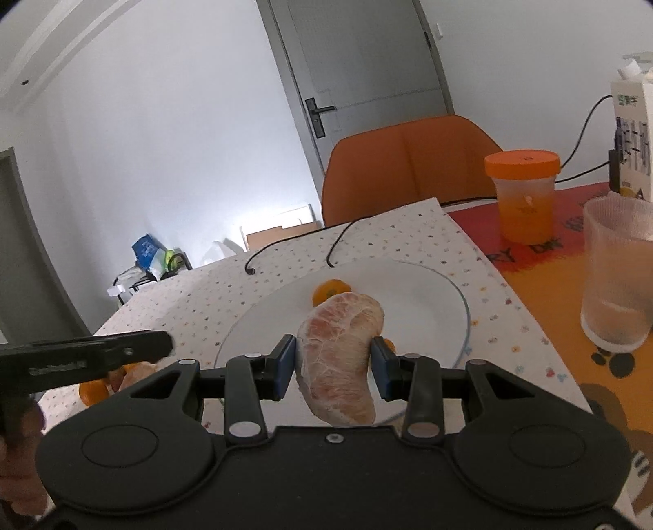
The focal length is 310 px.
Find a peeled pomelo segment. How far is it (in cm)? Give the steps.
Pixel: (339, 355)
Opposite edges: (297, 355), (368, 361)
Size in pixels = √((368 − 297)² + (361 − 355)²) = 71 px
Physical size ≈ 2.8 cm
Distance from the camera = focal length × physical size / size in pixels = 310 × 2.8 / 71 = 12.2 cm
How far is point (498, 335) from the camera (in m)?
0.21
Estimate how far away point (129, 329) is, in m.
0.43
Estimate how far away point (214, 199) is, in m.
1.74
